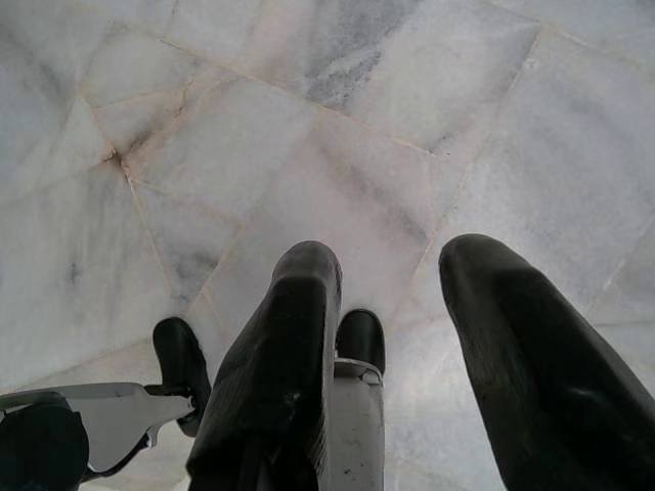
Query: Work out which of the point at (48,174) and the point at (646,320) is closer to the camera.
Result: Checking the point at (48,174) against the point at (646,320), the one with less depth is the point at (646,320).
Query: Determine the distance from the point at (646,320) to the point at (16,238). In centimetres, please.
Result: A straight line from the point at (646,320) to the point at (16,238) would be 103.7 centimeters long.
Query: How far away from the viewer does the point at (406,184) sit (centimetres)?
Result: Looking through the camera, the point at (406,184) is about 64.9 centimeters away.
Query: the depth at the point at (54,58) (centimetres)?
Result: The depth of the point at (54,58) is 72.8 centimeters.
